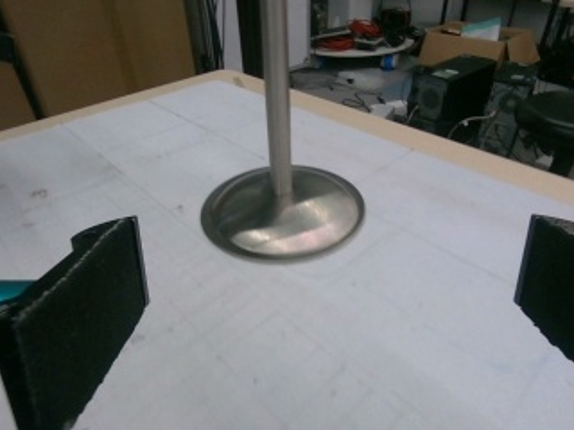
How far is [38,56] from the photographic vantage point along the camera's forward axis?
1.58 metres

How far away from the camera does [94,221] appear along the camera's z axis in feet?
1.14

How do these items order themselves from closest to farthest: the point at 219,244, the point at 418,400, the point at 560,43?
the point at 418,400 < the point at 219,244 < the point at 560,43

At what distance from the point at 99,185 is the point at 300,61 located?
2.66m

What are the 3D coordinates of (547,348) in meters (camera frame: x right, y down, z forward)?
(0.149, 0.076, 0.220)

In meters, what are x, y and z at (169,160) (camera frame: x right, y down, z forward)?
(-0.131, -0.061, 0.434)

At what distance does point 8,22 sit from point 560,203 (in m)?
1.90

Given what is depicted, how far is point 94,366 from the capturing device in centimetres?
6.7

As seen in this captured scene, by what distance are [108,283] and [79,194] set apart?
14.12 inches

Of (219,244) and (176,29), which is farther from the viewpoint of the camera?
(176,29)

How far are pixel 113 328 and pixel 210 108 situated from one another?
51.9 centimetres

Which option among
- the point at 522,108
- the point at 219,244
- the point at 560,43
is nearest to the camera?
the point at 219,244

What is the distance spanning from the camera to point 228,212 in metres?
0.34

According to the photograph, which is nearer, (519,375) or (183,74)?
(519,375)

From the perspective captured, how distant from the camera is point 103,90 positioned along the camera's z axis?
180.8 cm

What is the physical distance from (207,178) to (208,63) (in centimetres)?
199.1

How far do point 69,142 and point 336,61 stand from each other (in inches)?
111.80

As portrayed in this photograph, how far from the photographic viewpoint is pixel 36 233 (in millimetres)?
335

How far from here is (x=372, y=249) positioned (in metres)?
0.30

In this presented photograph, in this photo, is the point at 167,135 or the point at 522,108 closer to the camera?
the point at 167,135

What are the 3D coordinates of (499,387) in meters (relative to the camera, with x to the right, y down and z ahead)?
(0.112, 0.091, 0.203)

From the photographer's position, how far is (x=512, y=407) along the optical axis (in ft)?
0.64

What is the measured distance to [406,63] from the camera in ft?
9.80
